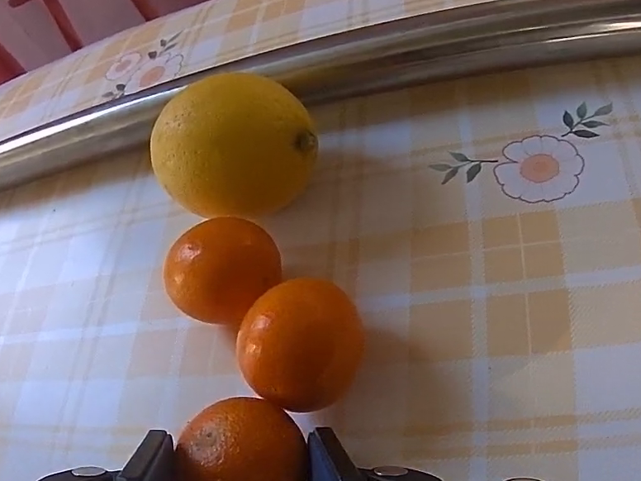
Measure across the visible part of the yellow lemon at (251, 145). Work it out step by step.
True span ≈ 6.0 cm
Edge pixels: (149, 143), (318, 147)
Span in the image = √((318 - 149)² + (147 - 143)²) = 169 px
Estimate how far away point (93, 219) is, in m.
0.29
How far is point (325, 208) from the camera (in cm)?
22.3
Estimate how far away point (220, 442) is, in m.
0.13
